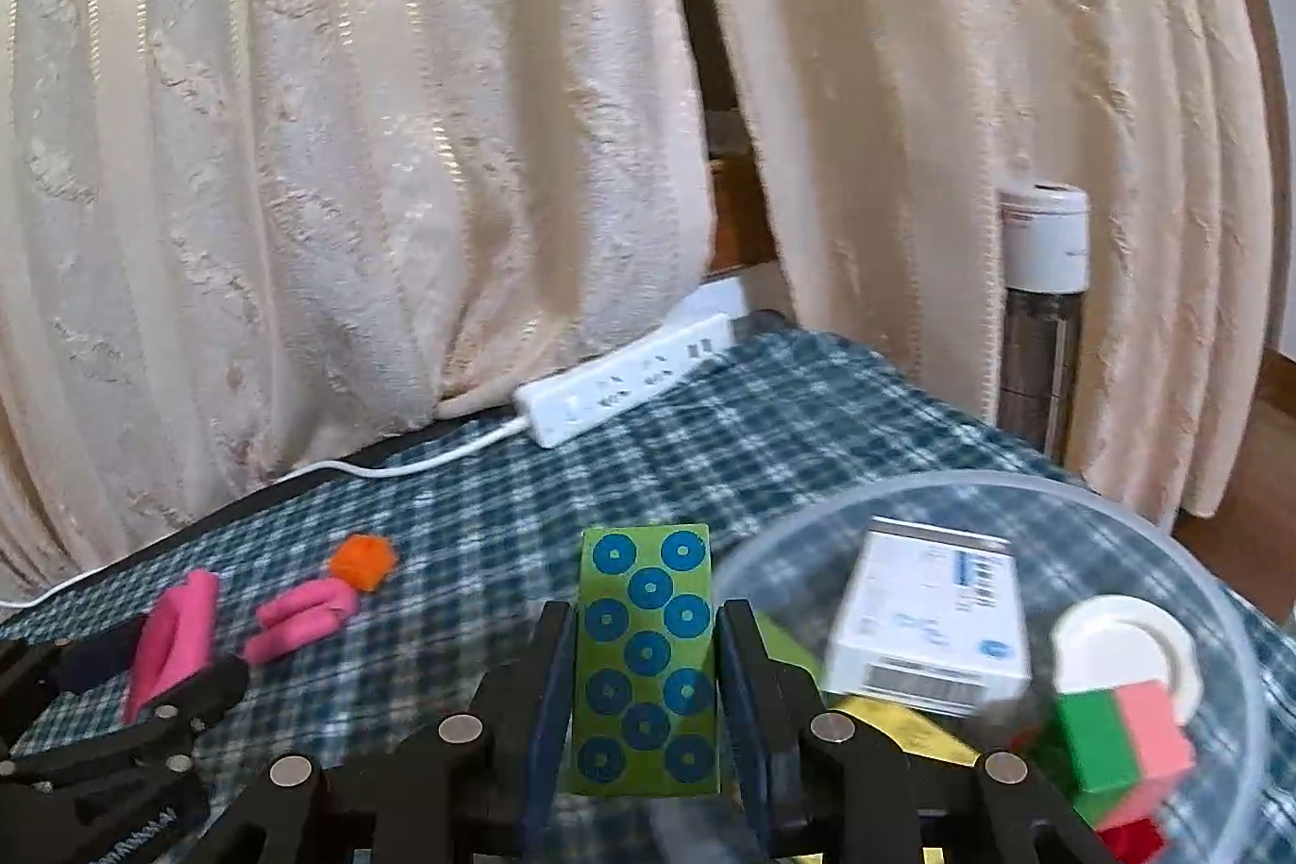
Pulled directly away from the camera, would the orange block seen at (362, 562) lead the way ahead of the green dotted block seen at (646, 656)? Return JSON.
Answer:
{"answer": "yes"}
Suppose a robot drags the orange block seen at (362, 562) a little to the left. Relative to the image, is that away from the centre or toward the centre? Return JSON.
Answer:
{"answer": "away from the centre"}
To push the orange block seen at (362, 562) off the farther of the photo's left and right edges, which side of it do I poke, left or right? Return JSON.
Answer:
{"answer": "left"}
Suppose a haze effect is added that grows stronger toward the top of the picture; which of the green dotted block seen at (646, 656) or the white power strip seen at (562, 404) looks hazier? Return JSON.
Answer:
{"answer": "the white power strip"}
